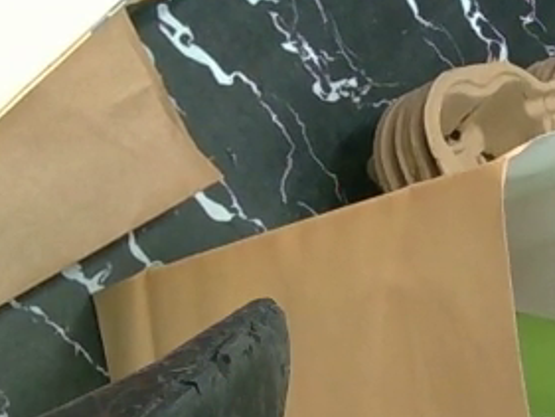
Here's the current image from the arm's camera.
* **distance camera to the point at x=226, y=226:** 45.4 centimeters
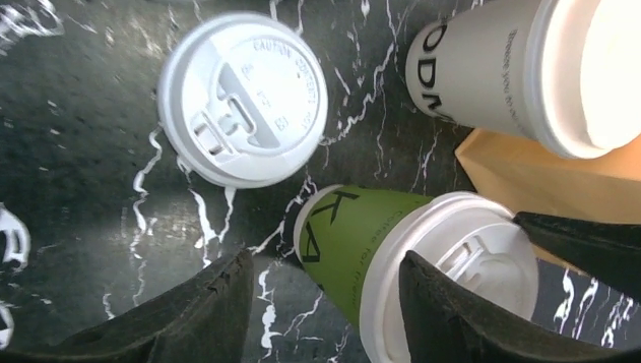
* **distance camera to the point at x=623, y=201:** 22.7 centimeters
